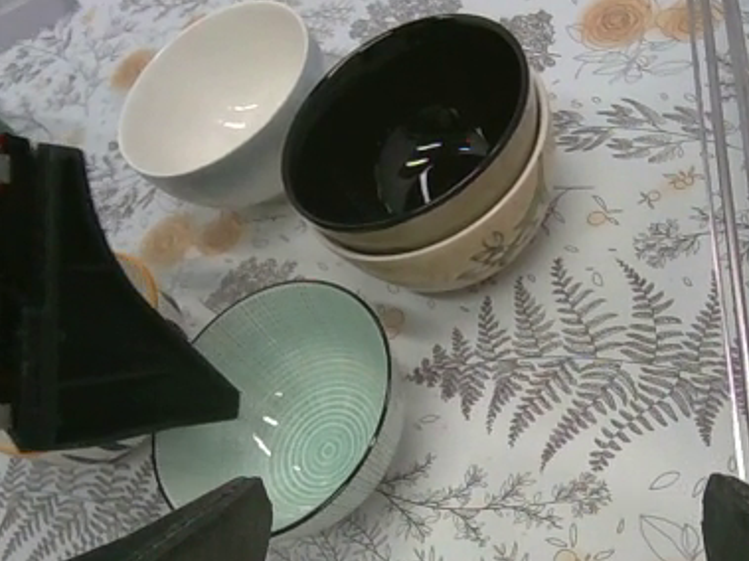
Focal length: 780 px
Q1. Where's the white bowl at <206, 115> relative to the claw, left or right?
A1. left

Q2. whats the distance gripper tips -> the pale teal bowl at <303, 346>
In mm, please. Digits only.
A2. 224

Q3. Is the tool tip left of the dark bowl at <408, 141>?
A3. No.

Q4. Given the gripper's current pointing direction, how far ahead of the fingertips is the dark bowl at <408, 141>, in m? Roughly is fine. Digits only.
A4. 0.24

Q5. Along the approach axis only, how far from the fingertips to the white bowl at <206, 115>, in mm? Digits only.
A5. 328

